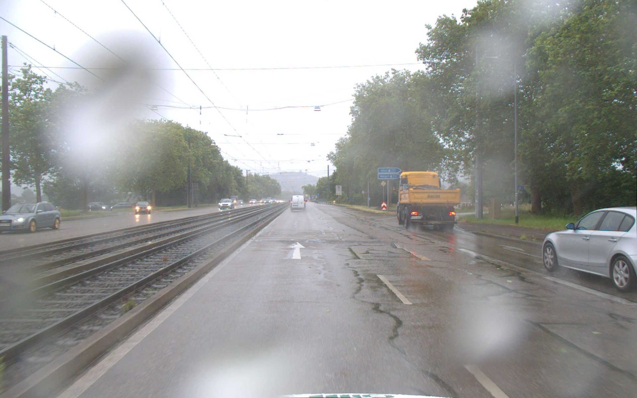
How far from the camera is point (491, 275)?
36.5ft

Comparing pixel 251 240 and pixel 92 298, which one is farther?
pixel 251 240

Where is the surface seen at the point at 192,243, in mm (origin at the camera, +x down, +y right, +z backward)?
(1732, -4976, -20270)

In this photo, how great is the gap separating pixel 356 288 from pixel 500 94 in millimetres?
26381

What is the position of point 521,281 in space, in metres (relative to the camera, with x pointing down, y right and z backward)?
(1.56, 3.79, -10.24)

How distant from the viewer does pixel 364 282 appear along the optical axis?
9920 millimetres

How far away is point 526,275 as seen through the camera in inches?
433

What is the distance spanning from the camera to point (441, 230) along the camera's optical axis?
26415mm

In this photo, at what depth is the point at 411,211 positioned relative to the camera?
26380 mm

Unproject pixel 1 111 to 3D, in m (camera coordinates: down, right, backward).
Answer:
(-7.46, -29.89, -49.76)

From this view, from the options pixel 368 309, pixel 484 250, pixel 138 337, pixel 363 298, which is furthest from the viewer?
pixel 484 250

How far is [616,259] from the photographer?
31.3ft

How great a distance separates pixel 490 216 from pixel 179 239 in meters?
22.2

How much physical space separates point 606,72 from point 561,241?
14.0 m

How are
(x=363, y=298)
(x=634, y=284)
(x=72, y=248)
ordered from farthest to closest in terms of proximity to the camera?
1. (x=72, y=248)
2. (x=634, y=284)
3. (x=363, y=298)

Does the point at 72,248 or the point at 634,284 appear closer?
the point at 634,284

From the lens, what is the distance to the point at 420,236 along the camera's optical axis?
21599mm

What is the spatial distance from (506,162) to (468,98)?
18.4 feet

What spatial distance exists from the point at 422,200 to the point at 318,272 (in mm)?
15644

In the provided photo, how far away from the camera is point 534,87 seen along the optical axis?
32.5 meters

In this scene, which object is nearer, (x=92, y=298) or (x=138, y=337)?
(x=138, y=337)

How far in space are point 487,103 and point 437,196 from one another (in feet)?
31.4

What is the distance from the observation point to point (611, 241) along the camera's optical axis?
31.6 ft
